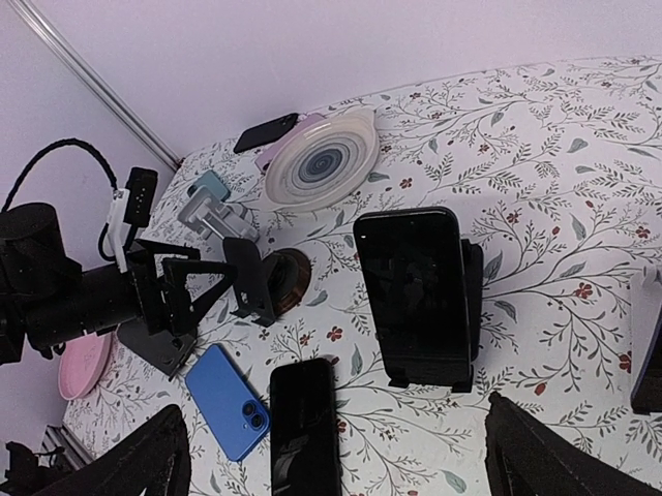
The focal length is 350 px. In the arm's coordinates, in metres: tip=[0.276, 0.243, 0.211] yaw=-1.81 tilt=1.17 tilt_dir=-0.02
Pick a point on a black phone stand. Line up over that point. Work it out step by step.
Black phone stand: at (453, 372)
Spot straight below the gripper: (455, 452)
Error right in the picture: about 0.011 m
Error up in the picture: about 0.059 m
Picture right, in the arm's axes = (cos(yaw), sin(yaw)) = (cos(-1.81), sin(-1.81)) = (-0.237, -0.972)
Picture up, in the arm's axes = (-sin(yaw), cos(yaw)) = (0.972, -0.237)
Move = error right * picture right + error up * picture up = 0.011 * (-0.237, -0.972) + 0.059 * (0.972, -0.237) = (0.055, -0.025) m
Target = tip + move = (0.276, 0.243) + (0.055, -0.025) = (0.331, 0.218) m
Length of the move = sqrt(0.055^2 + (-0.025)^2) = 0.060 m
Lined up to begin with (within 0.02 m)? 0.060 >= 0.02, so no
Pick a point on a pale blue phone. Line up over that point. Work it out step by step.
Pale blue phone: at (235, 415)
Spot straight below the gripper: (455, 452)
Error right in the picture: about -0.223 m
Error up in the picture: about 0.053 m
Picture right, in the arm's axes = (cos(yaw), sin(yaw)) = (cos(-1.81), sin(-1.81)) = (-0.237, -0.972)
Picture up, in the arm's axes = (-sin(yaw), cos(yaw)) = (0.972, -0.237)
Move = error right * picture right + error up * picture up = -0.223 * (-0.237, -0.972) + 0.053 * (0.972, -0.237) = (0.104, 0.204) m
Target = tip + move = (0.276, 0.243) + (0.104, 0.204) = (0.380, 0.447) m
Length of the move = sqrt(0.104^2 + 0.204^2) = 0.229 m
Lined up to begin with (within 0.02 m)? 0.229 >= 0.02, so no
